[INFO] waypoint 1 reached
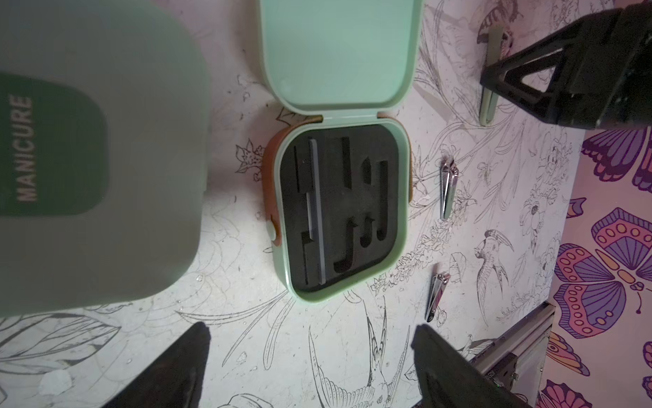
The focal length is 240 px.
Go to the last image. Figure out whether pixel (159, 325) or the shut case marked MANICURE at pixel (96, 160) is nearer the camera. shut case marked MANICURE at pixel (96, 160)
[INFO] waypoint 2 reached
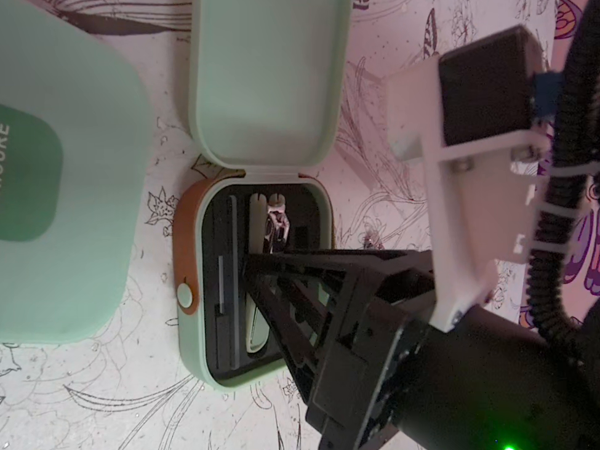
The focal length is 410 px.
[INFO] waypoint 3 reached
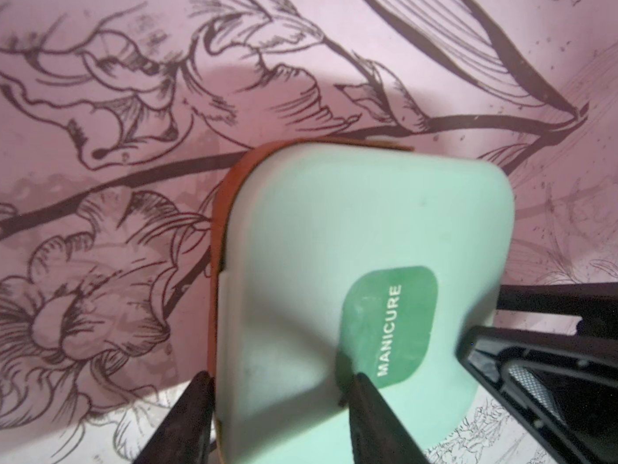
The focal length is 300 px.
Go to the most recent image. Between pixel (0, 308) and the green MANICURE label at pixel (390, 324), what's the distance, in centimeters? 11
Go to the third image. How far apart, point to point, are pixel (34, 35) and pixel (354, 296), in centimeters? 10
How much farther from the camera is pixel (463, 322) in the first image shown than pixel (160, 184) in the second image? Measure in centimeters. 13
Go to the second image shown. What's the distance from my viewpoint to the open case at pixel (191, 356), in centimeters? 20
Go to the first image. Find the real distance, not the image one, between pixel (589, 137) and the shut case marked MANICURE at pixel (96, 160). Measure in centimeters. 69
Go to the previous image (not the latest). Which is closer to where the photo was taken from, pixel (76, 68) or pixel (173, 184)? pixel (76, 68)
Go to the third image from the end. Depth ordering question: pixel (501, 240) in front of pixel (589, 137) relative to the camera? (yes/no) Yes
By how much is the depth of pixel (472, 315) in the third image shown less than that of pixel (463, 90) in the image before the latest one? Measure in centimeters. 3
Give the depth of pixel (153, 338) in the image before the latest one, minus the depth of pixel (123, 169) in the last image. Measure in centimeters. 12
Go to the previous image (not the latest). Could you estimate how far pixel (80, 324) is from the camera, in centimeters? 14
